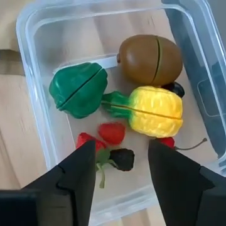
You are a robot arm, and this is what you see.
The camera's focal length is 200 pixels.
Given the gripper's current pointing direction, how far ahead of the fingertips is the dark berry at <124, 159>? Approx. 0.077 meters.
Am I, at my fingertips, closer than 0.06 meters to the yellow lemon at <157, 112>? No.
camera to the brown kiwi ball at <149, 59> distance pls Approx. 0.193 meters.
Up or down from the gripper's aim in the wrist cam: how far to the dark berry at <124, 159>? Down by 0.054 meters.
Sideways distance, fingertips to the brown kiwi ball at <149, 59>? Right by 0.030 meters.
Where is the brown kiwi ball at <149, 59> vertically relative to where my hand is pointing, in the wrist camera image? Up by 0.038 meters.
